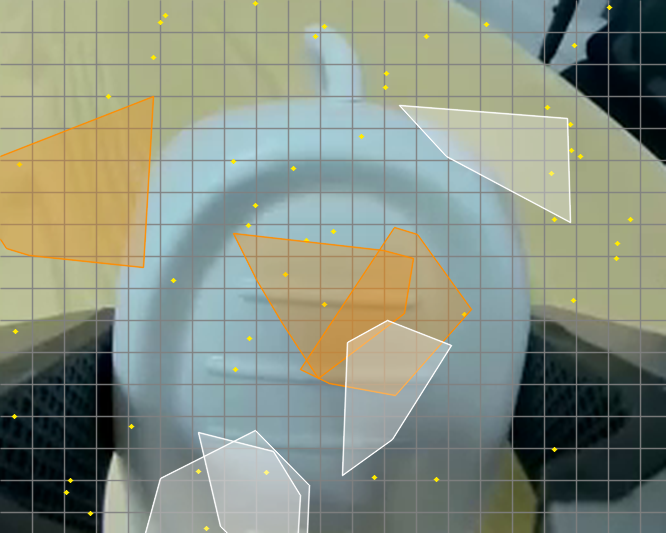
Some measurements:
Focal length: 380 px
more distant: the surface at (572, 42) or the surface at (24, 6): surface at (572, 42)
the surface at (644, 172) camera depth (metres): 0.242
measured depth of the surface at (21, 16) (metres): 0.224
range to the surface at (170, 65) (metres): 0.224
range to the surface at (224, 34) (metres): 0.242
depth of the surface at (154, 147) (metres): 0.201
